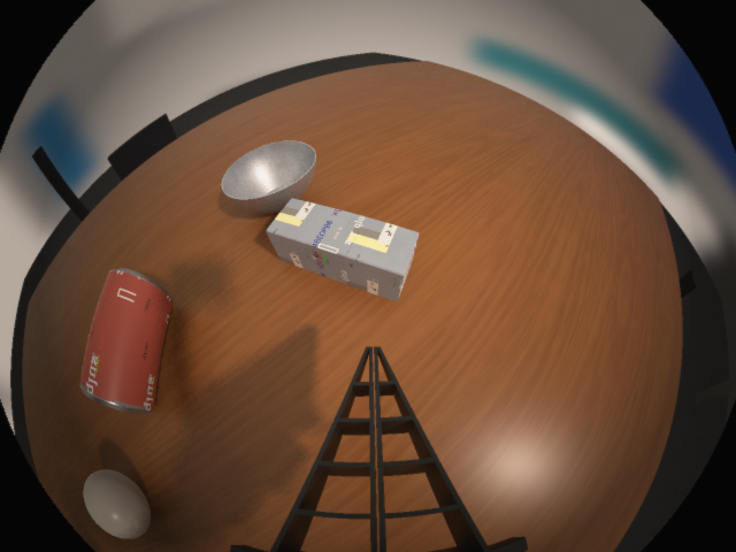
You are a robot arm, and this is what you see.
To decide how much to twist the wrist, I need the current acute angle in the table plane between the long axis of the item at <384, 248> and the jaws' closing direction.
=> 23 degrees
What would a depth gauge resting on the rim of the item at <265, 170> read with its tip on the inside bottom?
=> 46mm
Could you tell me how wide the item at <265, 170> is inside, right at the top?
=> 98mm
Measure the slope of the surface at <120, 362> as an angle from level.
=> 54 degrees
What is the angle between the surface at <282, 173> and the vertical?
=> 41 degrees
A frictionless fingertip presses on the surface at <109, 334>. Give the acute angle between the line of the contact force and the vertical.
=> 32 degrees
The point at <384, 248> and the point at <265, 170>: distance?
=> 189mm
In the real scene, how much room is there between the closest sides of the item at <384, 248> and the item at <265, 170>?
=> 8mm
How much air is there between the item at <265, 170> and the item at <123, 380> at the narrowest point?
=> 100mm
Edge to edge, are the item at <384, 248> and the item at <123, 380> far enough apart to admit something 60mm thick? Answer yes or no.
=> yes
